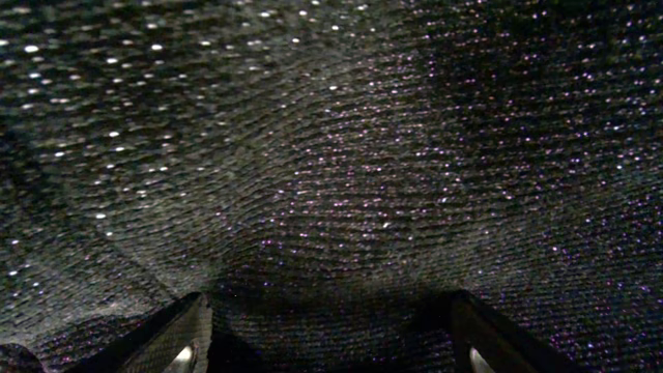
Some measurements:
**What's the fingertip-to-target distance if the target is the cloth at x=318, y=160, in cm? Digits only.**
4.2

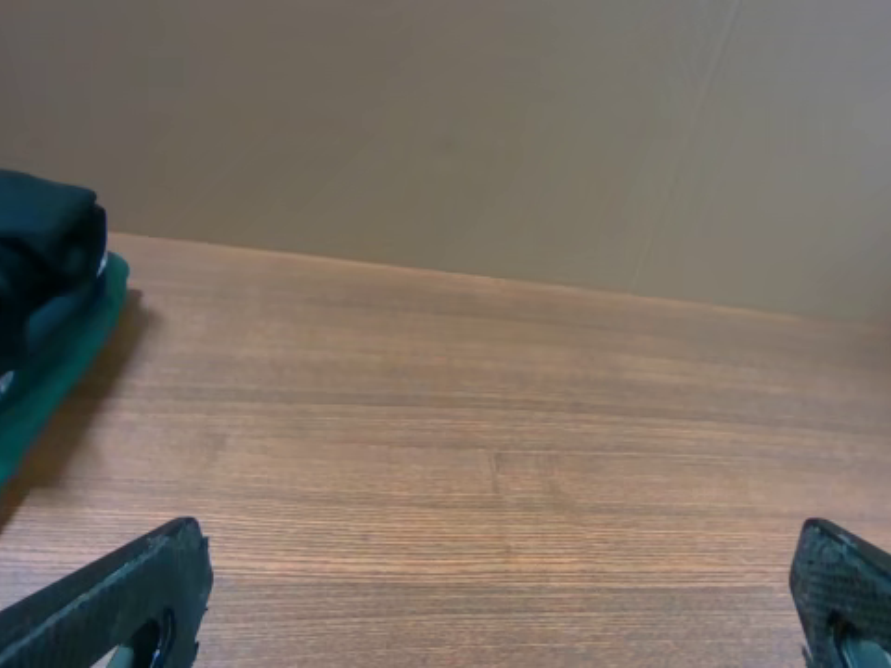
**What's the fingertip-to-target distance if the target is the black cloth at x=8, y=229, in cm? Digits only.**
38.0

